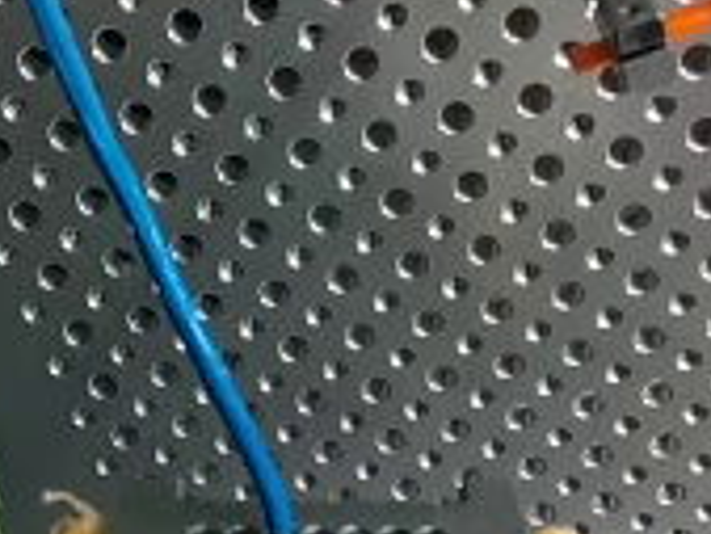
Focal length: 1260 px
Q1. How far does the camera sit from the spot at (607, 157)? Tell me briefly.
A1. The estimated depth of the spot at (607, 157) from the camera is 33.8 centimetres.

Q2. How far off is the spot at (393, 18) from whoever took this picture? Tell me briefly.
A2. The spot at (393, 18) has a depth from the camera of 32.2 centimetres.

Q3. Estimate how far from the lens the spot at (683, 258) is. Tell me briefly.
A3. The estimated depth of the spot at (683, 258) from the camera is 35.2 centimetres.

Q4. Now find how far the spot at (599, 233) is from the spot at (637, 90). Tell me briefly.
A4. The distance from the spot at (637, 90) to the spot at (599, 233) is 4.1 centimetres.

